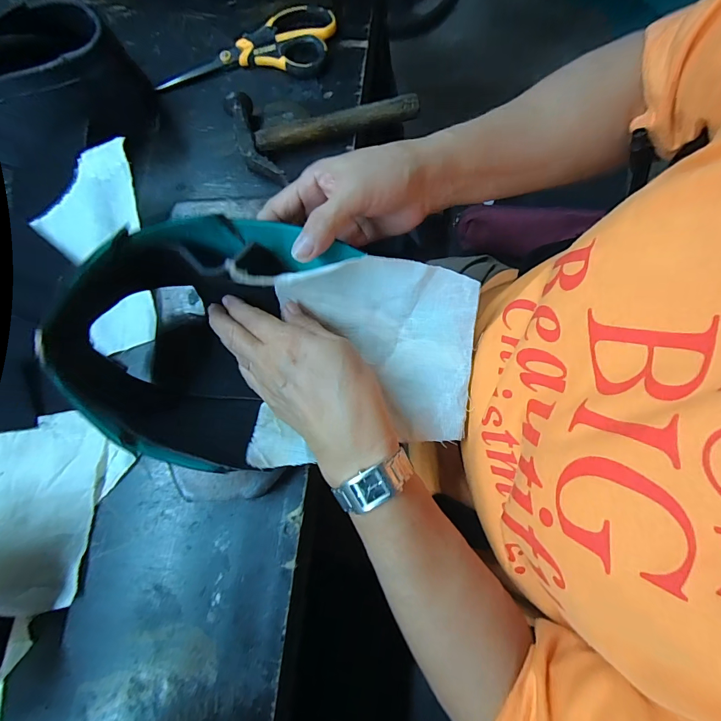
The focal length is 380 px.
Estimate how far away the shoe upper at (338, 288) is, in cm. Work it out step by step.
Edges: (41, 327), (472, 371)
Real span ≈ 31.6 cm
Apparent span = √((472 - 41)² + (371 - 327)²) = 433 px
Depth = focal length × real span / apparent span = 380 × 31.6 / 433 = 27.7 cm
